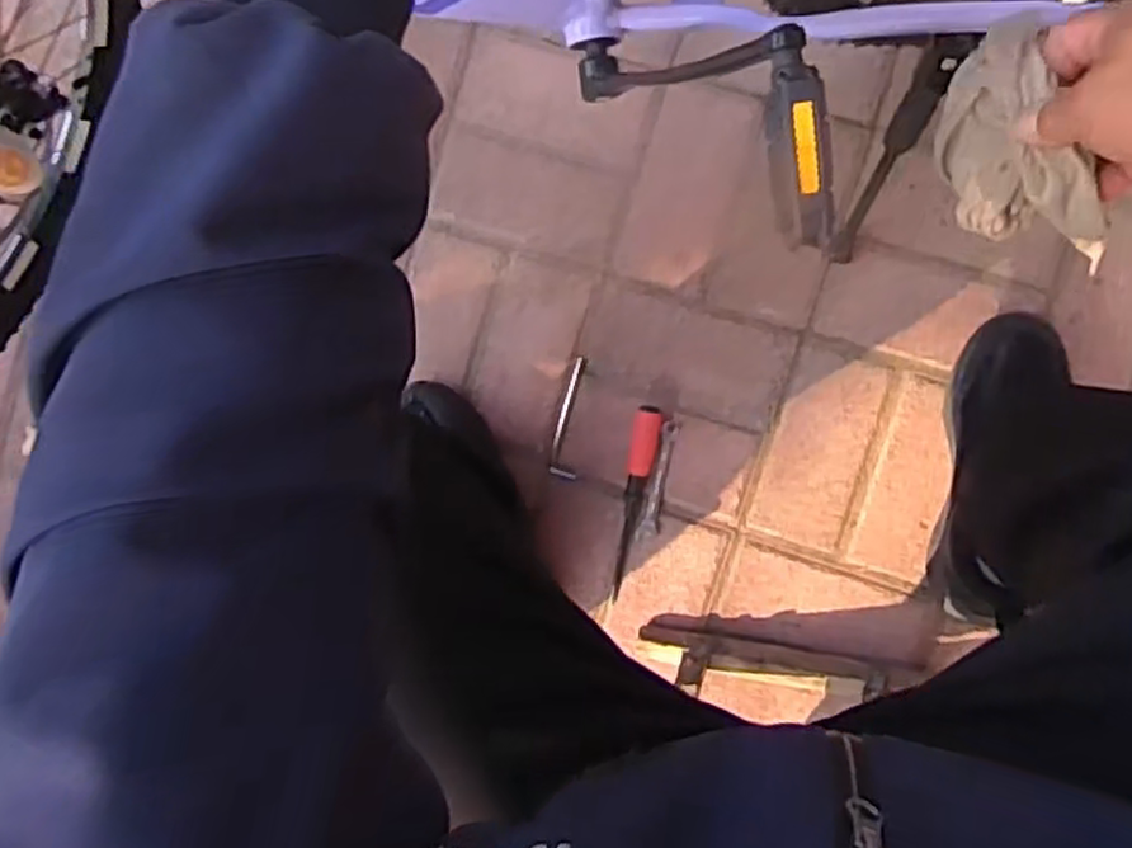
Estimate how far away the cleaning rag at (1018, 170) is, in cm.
50.7
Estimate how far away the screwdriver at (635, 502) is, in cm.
92.8
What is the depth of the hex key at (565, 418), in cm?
95.0
